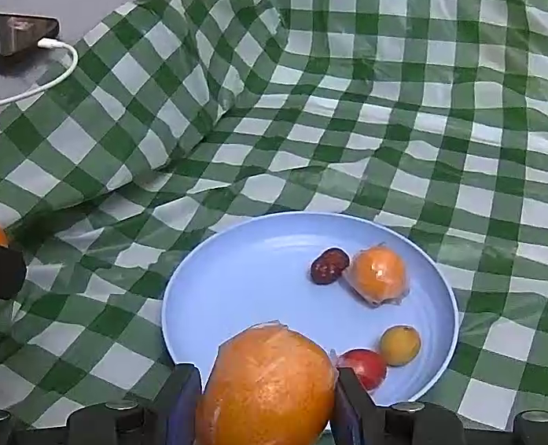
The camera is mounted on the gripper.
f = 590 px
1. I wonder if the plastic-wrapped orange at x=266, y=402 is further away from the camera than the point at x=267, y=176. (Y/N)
N.
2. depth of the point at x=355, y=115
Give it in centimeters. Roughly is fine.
Roughly 63 centimetres from the viewpoint.
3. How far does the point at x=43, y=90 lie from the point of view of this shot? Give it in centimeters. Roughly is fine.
Looks like 44 centimetres.
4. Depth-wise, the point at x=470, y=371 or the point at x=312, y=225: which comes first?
Looks like the point at x=470, y=371.
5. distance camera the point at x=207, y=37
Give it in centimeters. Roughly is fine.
62 centimetres or so.
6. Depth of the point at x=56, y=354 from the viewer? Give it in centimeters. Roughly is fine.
It's roughly 38 centimetres from the lens.
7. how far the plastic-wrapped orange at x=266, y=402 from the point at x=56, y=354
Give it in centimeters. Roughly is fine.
approx 30 centimetres
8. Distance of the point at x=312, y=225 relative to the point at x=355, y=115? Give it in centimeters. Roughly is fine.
Approximately 21 centimetres.
